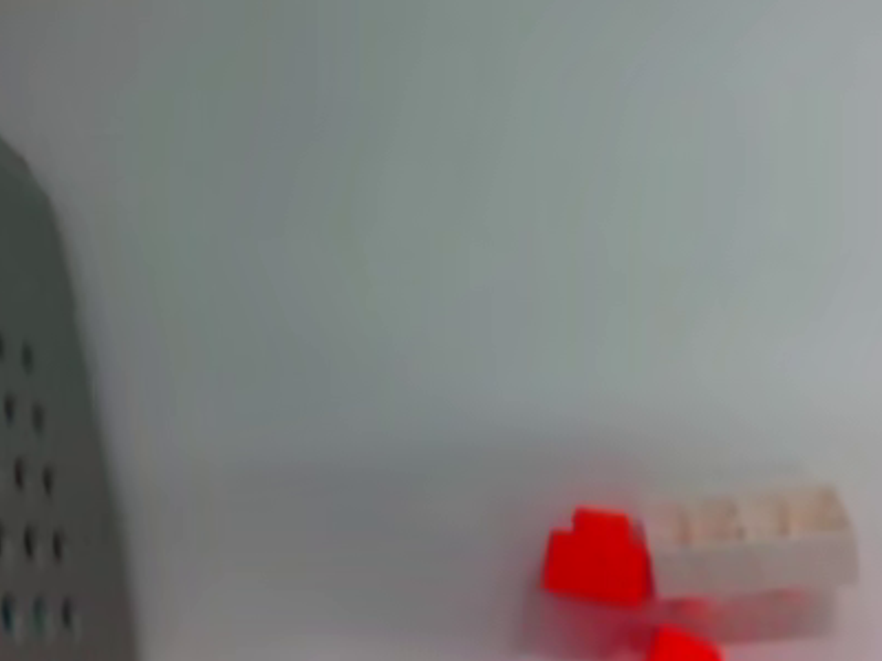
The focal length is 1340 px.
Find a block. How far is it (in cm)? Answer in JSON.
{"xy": [786, 536], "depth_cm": 20.7}
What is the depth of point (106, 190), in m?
0.26
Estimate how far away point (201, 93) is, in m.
0.26
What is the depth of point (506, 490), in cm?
23.1
